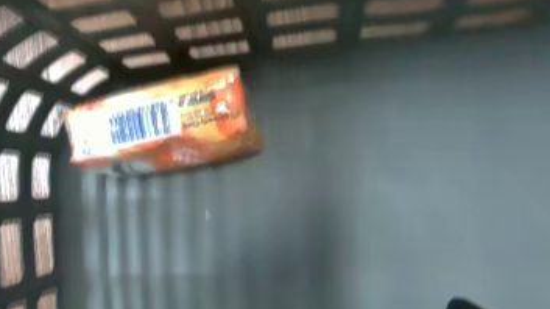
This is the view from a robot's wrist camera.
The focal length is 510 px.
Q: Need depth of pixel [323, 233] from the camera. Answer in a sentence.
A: Pixel [323, 233] sits about 237 mm away.
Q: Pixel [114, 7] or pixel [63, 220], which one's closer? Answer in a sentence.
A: Pixel [114, 7] is nearer the lens.
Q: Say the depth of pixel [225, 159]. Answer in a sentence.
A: Pixel [225, 159] sits about 235 mm away.
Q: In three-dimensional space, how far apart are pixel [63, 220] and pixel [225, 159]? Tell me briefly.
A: Somewhere around 86 mm.
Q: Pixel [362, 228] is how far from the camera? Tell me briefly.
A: 235 mm, roughly.
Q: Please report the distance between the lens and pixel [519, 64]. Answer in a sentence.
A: The depth is 231 mm.
